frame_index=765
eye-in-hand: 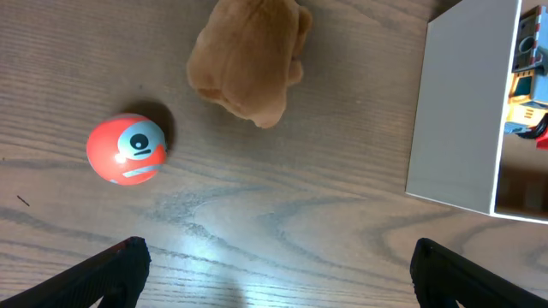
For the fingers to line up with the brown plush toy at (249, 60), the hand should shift 2.0 cm to the left.
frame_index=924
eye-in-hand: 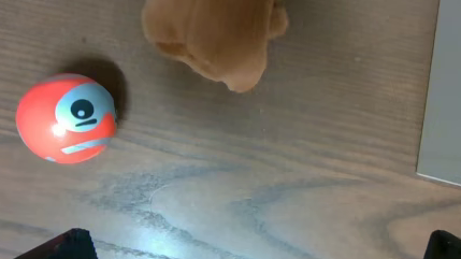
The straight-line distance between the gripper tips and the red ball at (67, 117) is 16.2 cm.
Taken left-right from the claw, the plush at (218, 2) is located 2.1 cm to the left.
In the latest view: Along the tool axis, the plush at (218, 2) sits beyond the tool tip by 13.8 cm.
